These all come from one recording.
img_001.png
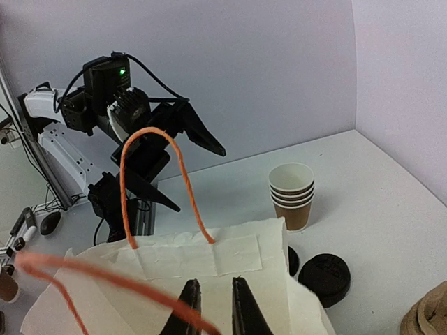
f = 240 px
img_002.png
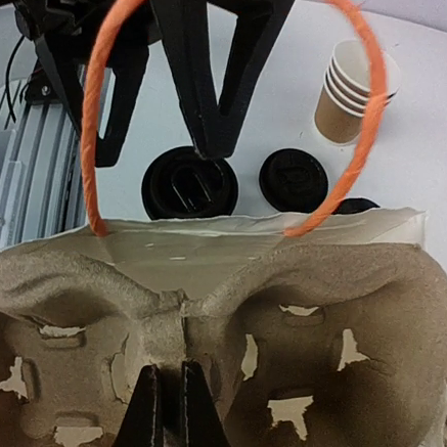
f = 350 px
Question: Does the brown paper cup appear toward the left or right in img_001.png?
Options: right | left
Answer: right

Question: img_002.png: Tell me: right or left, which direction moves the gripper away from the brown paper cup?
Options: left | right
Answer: left

